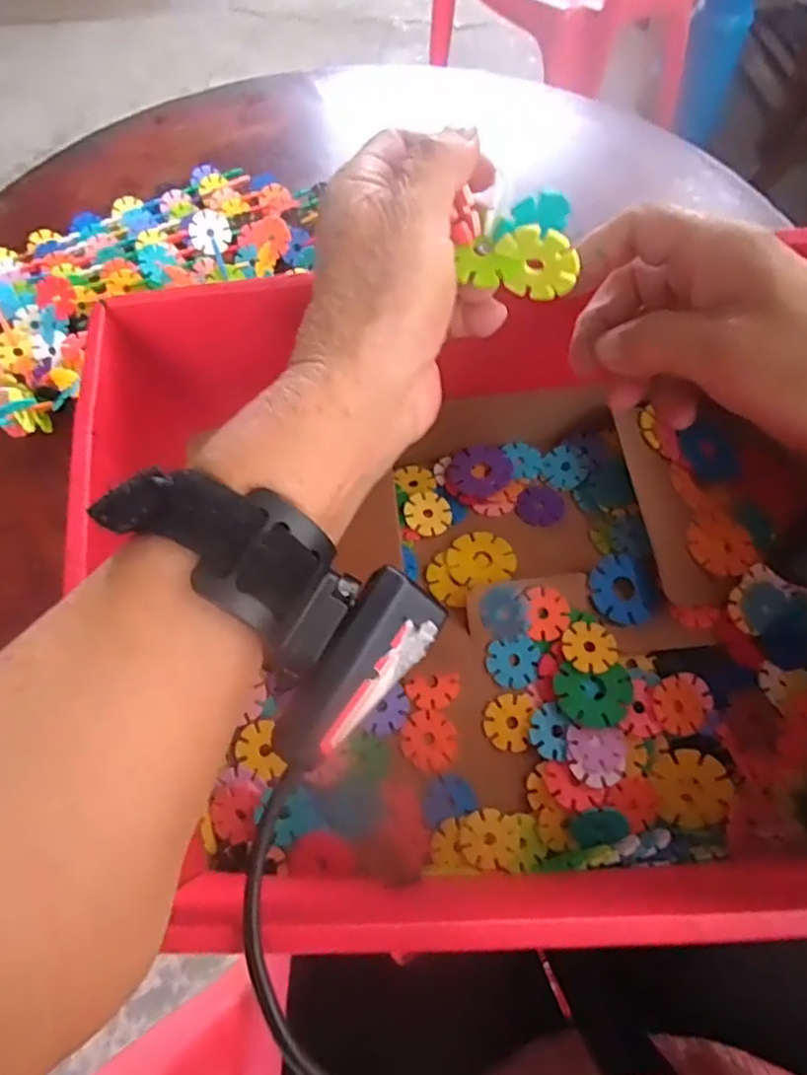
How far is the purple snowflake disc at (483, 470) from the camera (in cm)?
44.8
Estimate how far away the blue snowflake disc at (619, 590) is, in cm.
40.1
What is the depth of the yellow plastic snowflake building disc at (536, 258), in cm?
23.7
